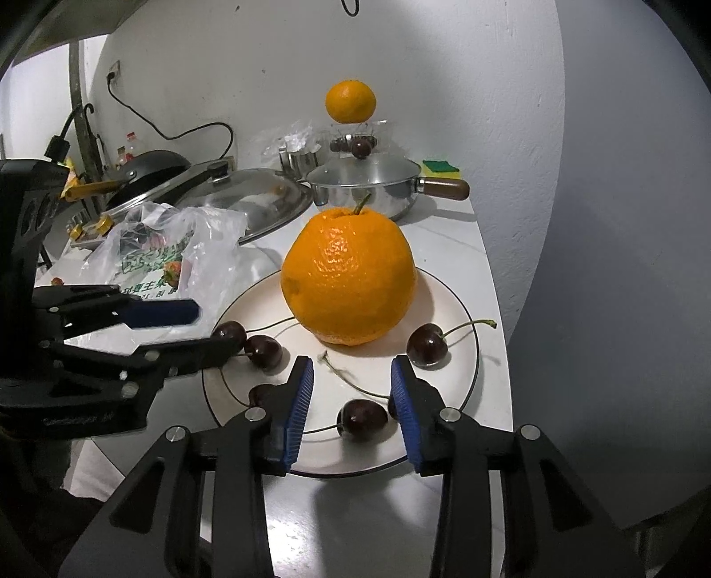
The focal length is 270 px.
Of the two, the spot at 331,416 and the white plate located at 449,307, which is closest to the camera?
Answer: spot at 331,416
